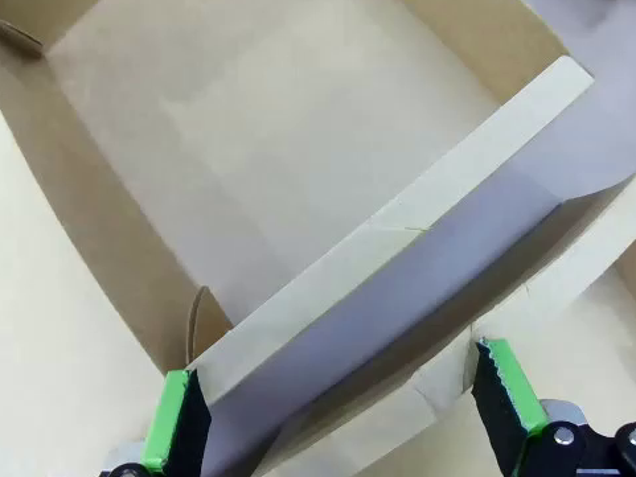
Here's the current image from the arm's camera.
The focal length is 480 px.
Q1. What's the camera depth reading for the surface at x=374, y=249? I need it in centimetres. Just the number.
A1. 14.7

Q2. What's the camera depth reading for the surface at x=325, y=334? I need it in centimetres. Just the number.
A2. 24.1

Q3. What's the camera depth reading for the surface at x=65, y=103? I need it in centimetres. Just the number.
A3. 26.1

